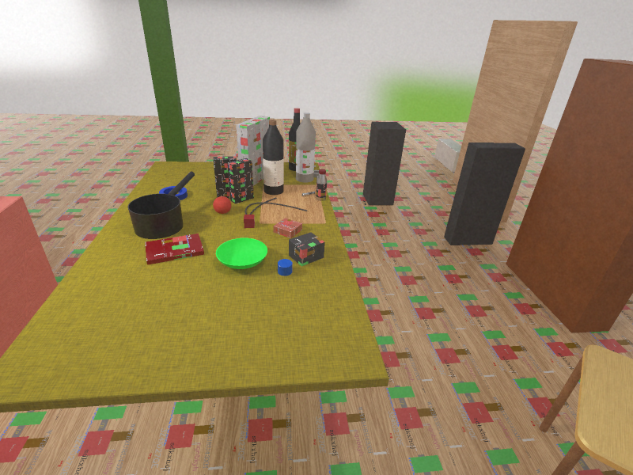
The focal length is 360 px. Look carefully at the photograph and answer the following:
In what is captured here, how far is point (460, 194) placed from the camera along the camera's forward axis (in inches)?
97.07

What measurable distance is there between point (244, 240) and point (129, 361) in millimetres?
510

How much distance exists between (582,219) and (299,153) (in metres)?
1.46

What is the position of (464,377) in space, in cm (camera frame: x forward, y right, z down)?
(164.6, 66.7, 63.1)

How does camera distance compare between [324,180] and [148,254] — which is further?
[324,180]

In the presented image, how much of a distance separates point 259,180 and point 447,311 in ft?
4.06

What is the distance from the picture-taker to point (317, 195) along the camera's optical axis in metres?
1.57

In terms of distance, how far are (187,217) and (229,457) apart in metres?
0.89

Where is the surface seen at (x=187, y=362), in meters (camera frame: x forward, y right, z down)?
(0.818, -0.290, 0.280)

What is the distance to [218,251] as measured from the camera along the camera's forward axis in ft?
3.76

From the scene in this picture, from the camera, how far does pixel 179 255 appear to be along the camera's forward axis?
115.1 centimetres

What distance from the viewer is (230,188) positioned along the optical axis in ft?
4.92

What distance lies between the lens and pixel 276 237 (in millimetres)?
1300

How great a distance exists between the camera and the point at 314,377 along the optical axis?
0.80m

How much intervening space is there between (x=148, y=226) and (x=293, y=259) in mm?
506

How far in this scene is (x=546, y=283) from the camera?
6.844 ft

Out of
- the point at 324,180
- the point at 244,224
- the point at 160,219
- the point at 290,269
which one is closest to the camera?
the point at 290,269

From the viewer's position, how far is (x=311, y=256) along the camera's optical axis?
1.16 m

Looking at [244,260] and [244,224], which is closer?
[244,260]

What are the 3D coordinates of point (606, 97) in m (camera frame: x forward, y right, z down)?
(1.691, 1.346, -0.648)

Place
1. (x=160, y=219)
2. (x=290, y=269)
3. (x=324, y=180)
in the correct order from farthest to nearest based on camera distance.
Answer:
(x=324, y=180) → (x=160, y=219) → (x=290, y=269)

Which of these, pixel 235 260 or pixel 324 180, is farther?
pixel 324 180

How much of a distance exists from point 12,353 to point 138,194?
33.89 inches
